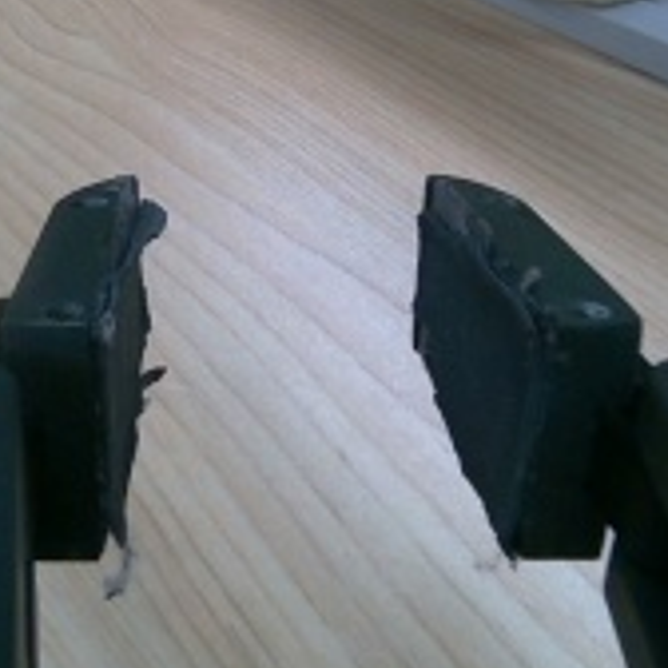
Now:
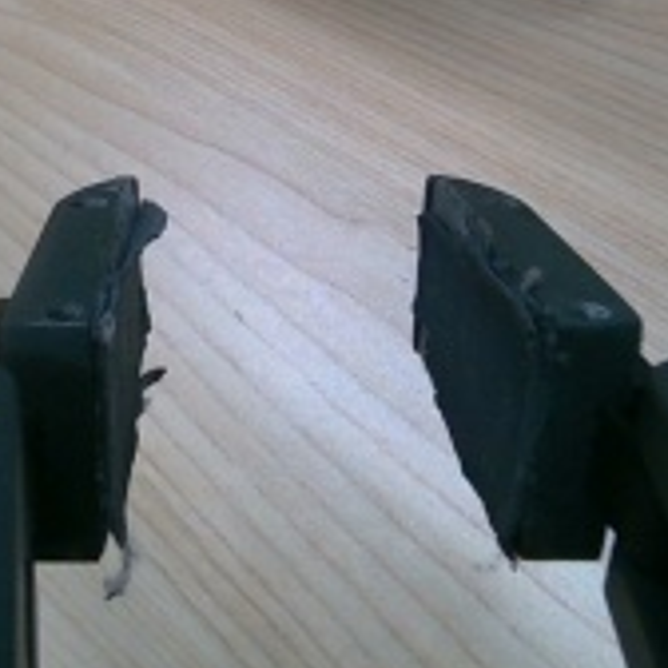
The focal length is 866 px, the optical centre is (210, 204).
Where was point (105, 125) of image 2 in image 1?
[207, 216]
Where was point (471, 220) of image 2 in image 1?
on the gripper
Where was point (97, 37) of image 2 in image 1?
[203, 115]
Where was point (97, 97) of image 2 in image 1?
[200, 183]
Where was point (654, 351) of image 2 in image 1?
out of view
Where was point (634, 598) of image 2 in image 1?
on the gripper
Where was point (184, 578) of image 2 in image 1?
out of view
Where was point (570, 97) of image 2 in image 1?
out of view
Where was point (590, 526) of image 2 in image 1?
on the gripper
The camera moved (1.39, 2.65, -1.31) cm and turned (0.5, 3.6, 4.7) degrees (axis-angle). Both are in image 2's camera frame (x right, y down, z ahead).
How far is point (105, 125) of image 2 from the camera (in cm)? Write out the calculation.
In image 1: (207, 216)
Lens distortion: small
With the camera's turn undone = (207, 216) rotated by (-0.5, -3.6, -4.7) degrees = (154, 226)
Disparity in y = 226 - 125 = 101 px
Pixels from centre = 226 - 204 = 22 px
Depth = (focal length × move down - pixels from centre × move ahead) / disparity = (866 × 2.65 - 22 × (-1.31)) / 101 = (2294.9 - (-28.82)) / 101 = 2323.72 / 101 = 23.0 cm
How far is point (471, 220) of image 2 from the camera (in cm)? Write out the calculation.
In image 1: it moves with the camera, so can't triangulate
Depth ≈ 9.4 cm
